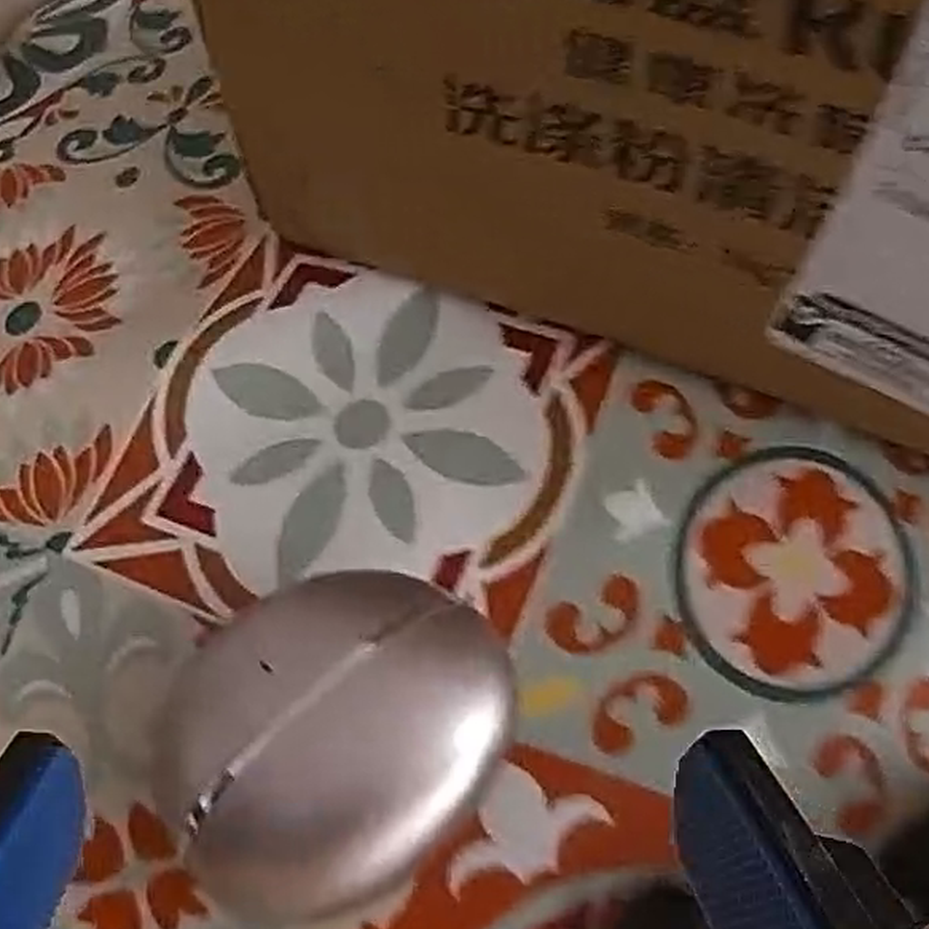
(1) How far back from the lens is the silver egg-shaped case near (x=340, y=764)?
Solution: 14.5 centimeters
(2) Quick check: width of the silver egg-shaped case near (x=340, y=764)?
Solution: 6.1 centimeters
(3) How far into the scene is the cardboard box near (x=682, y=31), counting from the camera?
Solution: 12.6 centimeters
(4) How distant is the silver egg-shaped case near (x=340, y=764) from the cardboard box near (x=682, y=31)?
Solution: 12.0 centimeters
